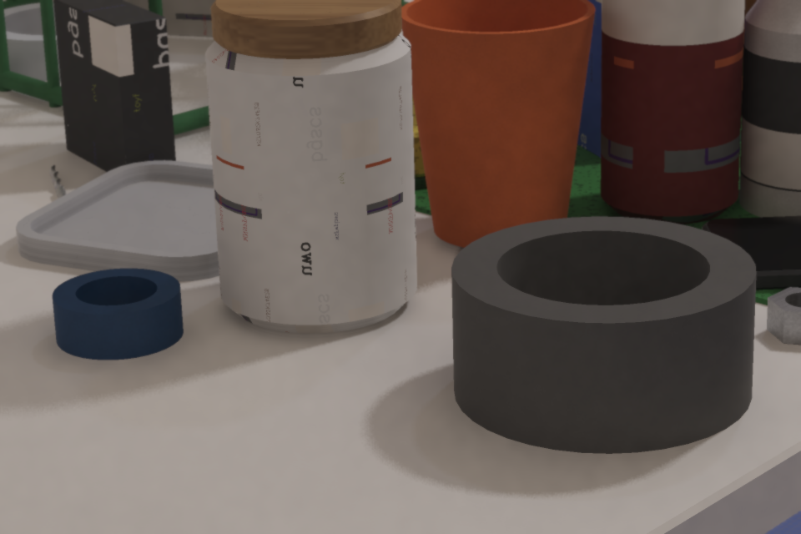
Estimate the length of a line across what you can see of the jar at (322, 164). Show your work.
Physical span ≈ 7.9 cm
Edges: (212, 168), (413, 162)
Span in pixels = √((413 − 212)² + (168 − 162)²) = 201 px
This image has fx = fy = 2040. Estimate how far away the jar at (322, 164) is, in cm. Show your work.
Distance from the camera = focal length × physical span ÷ span in pixels = 2040 × 7.9 ÷ 201 = 80.2 cm
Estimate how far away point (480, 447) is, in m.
0.704
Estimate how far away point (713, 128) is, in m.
0.888
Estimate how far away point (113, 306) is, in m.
0.786
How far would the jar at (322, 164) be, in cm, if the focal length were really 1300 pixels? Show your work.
Distance from the camera = focal length × physical span ÷ span in pixels = 1300 × 7.9 ÷ 201 = 51.1 cm
